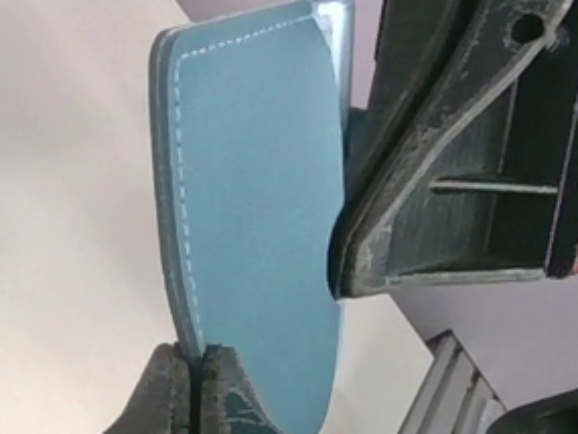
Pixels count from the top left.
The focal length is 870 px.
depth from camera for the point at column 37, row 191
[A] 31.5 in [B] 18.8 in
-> [B]
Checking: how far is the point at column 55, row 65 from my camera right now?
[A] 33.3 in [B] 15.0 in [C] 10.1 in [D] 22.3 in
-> [D]
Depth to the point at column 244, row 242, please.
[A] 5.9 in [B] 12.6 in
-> [A]
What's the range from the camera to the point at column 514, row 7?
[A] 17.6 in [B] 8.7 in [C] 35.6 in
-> [B]
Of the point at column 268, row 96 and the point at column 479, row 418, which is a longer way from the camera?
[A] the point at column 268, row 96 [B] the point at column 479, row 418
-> [B]
